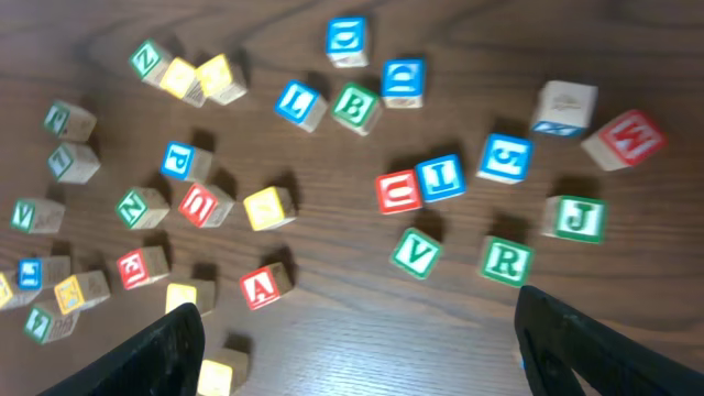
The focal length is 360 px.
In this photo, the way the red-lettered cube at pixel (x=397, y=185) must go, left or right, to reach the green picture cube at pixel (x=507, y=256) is right.
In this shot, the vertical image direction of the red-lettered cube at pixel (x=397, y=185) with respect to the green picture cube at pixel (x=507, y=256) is up.
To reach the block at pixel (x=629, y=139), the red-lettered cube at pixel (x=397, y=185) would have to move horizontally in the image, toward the right.
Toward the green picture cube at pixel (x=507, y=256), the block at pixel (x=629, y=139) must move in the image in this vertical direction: down.
